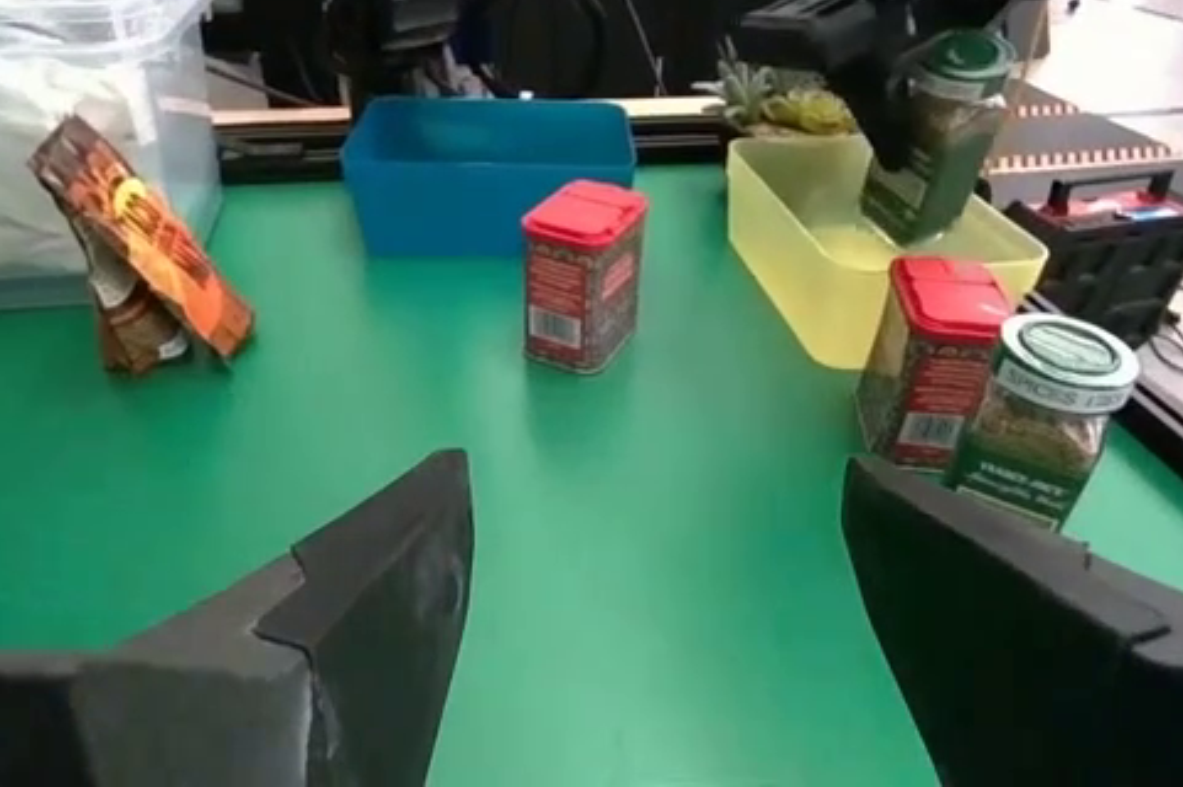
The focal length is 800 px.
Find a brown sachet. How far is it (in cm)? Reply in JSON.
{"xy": [163, 291], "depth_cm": 37.8}
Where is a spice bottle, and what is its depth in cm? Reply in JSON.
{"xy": [1063, 370], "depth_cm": 26.3}
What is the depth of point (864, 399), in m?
0.402
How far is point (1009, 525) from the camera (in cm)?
8.2
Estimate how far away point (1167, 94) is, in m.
3.549
